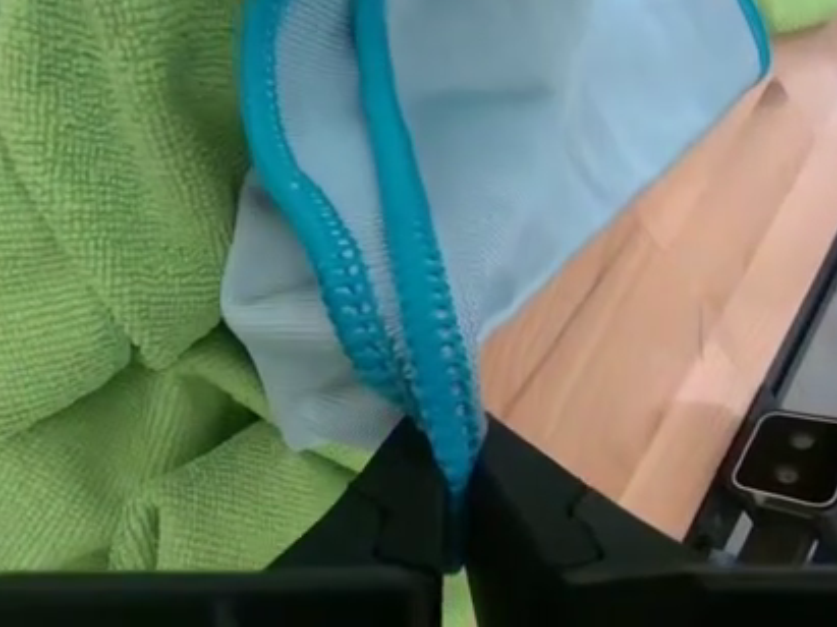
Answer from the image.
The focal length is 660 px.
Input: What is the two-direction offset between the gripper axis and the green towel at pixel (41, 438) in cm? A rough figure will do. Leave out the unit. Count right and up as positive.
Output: -9, -2
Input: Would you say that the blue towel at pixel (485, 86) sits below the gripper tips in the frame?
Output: no
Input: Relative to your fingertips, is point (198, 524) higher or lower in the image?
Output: lower
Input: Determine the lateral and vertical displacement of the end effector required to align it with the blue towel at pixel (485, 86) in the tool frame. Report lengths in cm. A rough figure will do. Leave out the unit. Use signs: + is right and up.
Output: 1, 6
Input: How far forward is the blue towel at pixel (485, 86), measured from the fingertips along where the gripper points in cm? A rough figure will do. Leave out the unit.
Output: 6
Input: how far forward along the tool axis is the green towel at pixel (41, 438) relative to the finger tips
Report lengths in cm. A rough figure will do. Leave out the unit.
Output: 4
